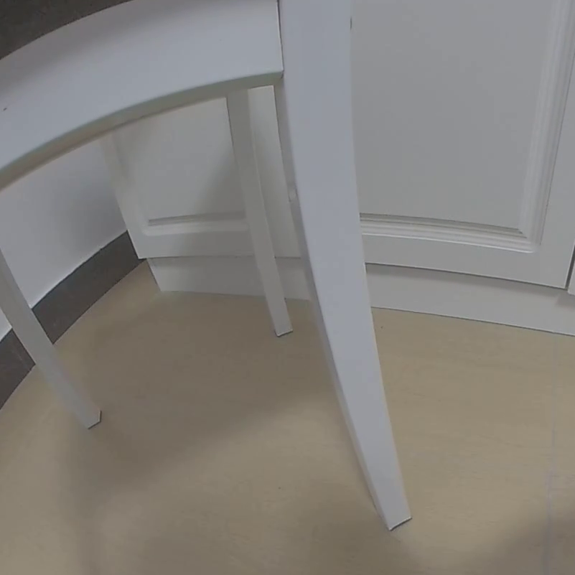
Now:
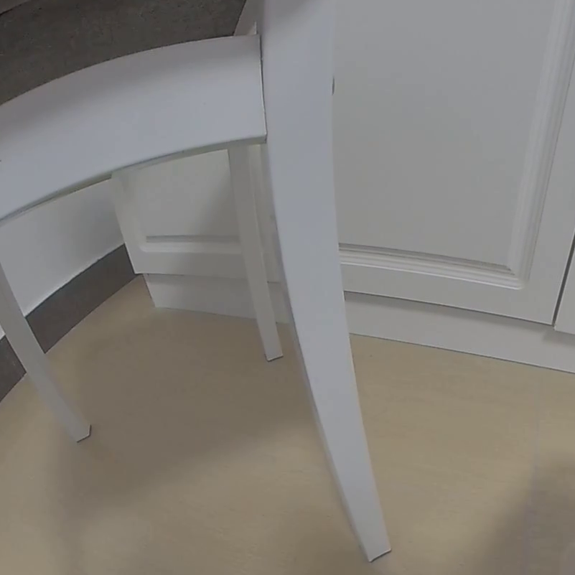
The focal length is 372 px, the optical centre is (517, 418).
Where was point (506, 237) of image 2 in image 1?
[517, 199]
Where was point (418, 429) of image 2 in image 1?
[433, 397]
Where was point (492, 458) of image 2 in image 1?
[510, 423]
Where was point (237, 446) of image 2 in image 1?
[250, 421]
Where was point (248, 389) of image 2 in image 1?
[259, 365]
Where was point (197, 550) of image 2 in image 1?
[214, 528]
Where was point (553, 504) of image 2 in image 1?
[573, 468]
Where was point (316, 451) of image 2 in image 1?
[331, 422]
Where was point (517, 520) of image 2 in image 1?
[537, 484]
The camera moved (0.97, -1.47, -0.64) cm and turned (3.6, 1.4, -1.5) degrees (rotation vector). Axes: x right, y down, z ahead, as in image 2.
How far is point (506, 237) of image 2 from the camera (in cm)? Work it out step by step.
Match in image 1: (517, 199)
Lens distortion: too large to triangulate
Estimated depth ≈ 44.3 cm
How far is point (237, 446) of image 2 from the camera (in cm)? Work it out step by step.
Match in image 1: (250, 421)
Lens distortion: too large to triangulate
Estimated depth ≈ 39.8 cm
